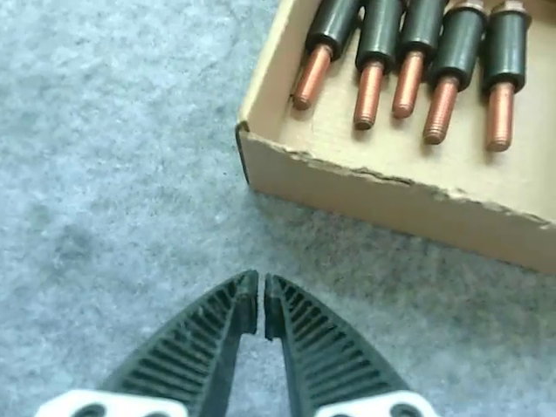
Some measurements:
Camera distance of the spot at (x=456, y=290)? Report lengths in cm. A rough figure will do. 16
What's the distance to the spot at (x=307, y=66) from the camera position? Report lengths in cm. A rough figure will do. 18
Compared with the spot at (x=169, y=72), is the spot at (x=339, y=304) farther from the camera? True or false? false
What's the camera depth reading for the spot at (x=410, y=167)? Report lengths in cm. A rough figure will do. 17
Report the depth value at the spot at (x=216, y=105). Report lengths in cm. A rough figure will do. 19
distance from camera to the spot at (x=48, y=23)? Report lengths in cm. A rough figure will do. 20
